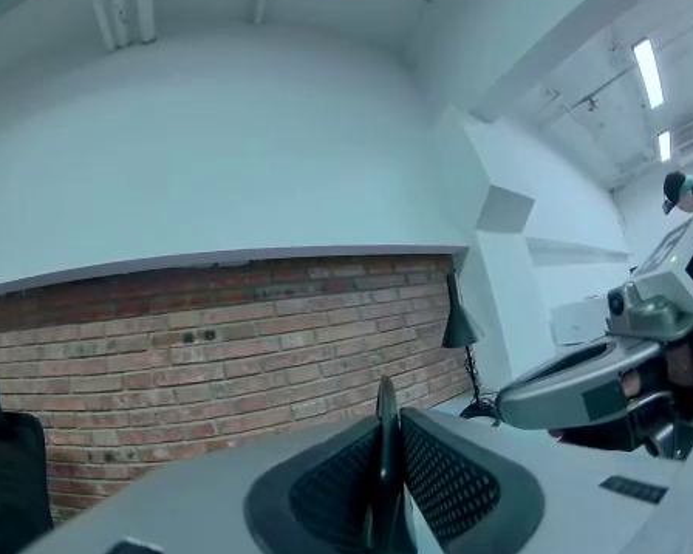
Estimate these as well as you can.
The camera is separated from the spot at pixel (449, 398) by 33.3 inches.
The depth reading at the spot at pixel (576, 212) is 67.2 inches.
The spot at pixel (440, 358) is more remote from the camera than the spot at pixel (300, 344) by 5.2 inches.
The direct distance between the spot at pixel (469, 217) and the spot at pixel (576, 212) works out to 80.3 inches.
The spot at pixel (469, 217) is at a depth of 36.9 inches.
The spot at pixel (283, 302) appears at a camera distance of 31.0 inches.
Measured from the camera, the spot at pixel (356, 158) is 35.4 inches away.
